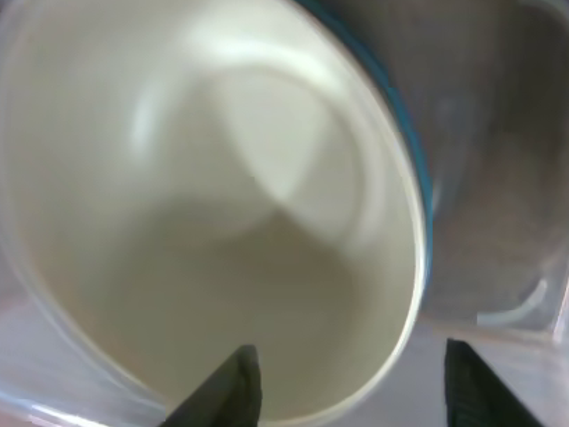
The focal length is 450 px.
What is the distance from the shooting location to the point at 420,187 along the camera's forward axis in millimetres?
201

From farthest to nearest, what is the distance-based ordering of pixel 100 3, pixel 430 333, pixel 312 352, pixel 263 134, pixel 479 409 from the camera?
pixel 430 333 > pixel 263 134 > pixel 312 352 > pixel 100 3 > pixel 479 409

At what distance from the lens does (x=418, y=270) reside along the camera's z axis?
0.127 metres

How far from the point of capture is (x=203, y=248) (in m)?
0.228

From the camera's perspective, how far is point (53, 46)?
17.4 cm

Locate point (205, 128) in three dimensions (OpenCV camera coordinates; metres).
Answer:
(-0.036, -0.039, 0.213)

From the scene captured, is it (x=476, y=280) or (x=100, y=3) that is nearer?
(x=100, y=3)

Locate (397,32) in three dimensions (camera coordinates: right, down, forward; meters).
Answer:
(0.047, -0.075, 0.181)

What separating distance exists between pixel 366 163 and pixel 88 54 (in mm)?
116

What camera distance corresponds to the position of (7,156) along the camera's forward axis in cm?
19.1

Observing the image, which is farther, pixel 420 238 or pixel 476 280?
pixel 476 280

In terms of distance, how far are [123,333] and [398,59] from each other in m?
0.170

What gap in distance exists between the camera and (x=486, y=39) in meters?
0.167

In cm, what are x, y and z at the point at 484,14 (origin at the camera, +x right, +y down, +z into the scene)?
(7.7, -7.7, 16.3)

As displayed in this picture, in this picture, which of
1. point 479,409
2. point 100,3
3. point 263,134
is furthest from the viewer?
point 263,134

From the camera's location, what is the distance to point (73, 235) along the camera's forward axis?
21.3cm

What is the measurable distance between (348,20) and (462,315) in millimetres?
150

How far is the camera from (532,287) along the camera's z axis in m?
0.197

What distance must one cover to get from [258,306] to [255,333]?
0.041 feet

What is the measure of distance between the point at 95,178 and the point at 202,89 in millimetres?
63

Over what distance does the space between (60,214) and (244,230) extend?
0.080 m

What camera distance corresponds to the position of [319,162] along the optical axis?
0.645ft

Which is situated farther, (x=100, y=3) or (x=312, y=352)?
(x=312, y=352)
